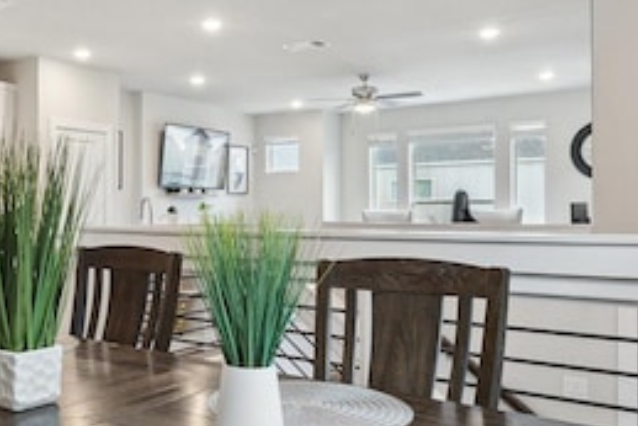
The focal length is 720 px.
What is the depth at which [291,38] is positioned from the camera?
6.11 metres

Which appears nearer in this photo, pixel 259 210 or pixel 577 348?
pixel 259 210

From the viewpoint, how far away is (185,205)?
8.59 metres

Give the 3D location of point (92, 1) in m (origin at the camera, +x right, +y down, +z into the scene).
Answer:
(-1.55, -1.44, 4.79)

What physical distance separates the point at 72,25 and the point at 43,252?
462cm

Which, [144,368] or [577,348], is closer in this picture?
[144,368]

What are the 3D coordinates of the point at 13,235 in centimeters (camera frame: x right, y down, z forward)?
(-51, 4, 114)

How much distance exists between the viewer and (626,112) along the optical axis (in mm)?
4190

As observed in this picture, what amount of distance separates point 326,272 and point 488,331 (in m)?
0.33

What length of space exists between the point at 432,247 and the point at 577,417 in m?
1.62

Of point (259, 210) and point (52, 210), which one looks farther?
point (52, 210)

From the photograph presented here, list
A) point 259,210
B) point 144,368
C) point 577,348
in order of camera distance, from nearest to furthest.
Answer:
point 259,210 < point 144,368 < point 577,348

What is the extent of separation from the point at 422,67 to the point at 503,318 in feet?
20.4

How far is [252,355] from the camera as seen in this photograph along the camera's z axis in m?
0.93

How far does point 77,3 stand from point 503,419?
4440 millimetres

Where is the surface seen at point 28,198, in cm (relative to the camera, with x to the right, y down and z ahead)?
(-49, -3, 115)

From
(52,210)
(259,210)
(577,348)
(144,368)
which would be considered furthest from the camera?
(577,348)

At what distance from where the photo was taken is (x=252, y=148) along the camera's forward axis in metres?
9.94

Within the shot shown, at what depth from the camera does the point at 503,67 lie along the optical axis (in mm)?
7629

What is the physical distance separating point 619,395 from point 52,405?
293 centimetres

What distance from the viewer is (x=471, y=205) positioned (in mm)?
9208

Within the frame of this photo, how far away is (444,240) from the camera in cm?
244

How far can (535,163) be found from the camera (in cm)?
932
